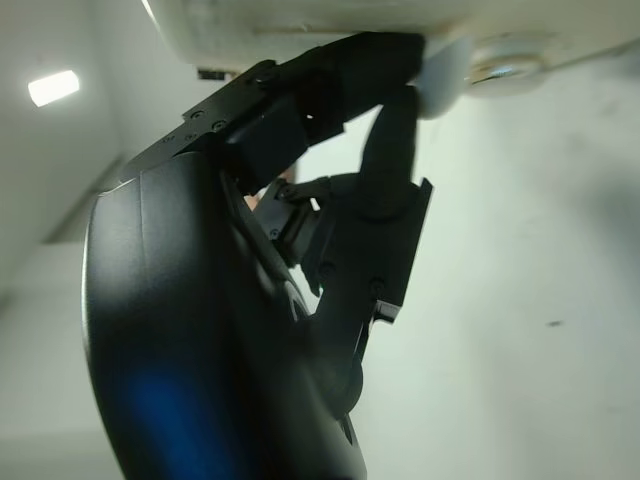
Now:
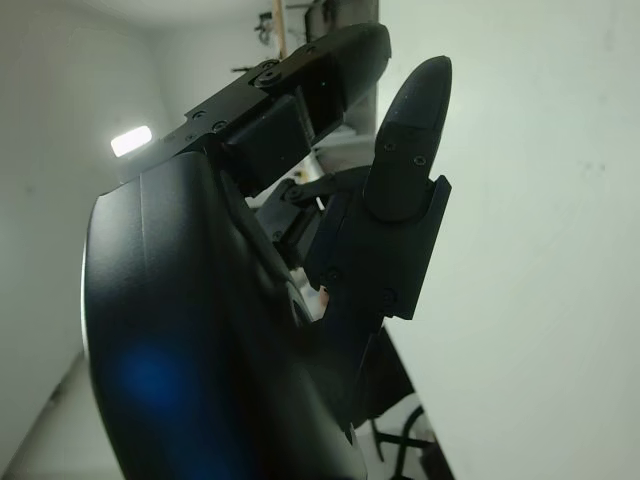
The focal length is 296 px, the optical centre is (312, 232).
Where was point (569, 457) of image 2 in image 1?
out of view
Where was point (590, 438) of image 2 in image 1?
out of view
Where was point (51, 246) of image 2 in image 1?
out of view
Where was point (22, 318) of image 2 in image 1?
out of view
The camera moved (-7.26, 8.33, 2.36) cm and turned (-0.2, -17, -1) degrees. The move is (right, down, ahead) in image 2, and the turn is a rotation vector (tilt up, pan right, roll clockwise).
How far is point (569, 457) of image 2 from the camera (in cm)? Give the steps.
Match in image 1: out of view, so can't triangulate
Depth ≈ 22.2 cm
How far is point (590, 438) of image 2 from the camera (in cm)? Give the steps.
Match in image 1: out of view, so can't triangulate
Depth ≈ 20.2 cm
